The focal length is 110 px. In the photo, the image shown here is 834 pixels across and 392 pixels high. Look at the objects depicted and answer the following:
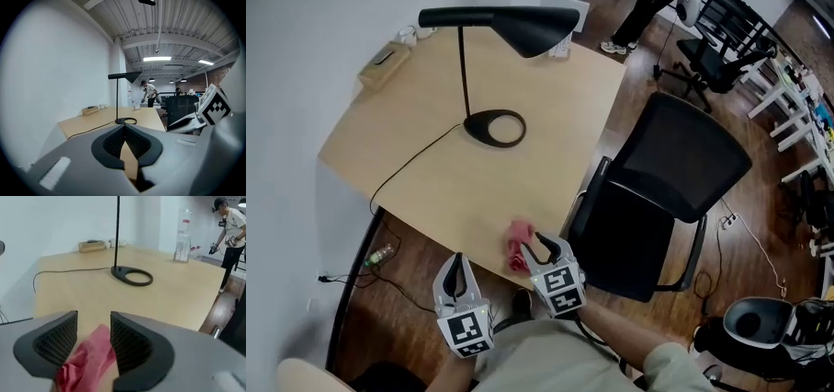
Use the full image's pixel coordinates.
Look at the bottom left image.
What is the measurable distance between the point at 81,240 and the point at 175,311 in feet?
3.110

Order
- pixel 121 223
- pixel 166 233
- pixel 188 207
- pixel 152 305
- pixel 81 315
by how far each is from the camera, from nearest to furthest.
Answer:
pixel 81 315 < pixel 152 305 < pixel 121 223 < pixel 166 233 < pixel 188 207

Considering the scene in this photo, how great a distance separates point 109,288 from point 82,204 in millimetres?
873

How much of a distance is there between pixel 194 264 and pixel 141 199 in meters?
1.078

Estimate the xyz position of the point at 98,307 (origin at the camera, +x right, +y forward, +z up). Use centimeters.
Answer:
(-7.2, 32.5, -4.2)

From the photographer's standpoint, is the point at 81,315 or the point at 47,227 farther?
the point at 47,227

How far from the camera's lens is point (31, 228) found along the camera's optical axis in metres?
0.541

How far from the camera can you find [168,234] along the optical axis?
4.273 feet

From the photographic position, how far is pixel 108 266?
0.598 meters

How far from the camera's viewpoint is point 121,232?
111.3cm

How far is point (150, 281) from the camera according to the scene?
0.458m

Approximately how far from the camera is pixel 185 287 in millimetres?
440

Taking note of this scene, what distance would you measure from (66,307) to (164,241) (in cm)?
141.5

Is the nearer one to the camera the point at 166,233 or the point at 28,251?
the point at 28,251

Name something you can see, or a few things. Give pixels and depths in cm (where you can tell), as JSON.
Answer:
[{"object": "cloth", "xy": [84, 370]}, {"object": "table", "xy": [84, 285], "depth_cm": 41.2}]

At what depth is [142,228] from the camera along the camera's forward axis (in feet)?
4.204

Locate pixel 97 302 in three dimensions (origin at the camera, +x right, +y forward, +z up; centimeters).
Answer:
(-7.9, 34.1, -2.9)

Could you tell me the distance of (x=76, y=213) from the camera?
700mm
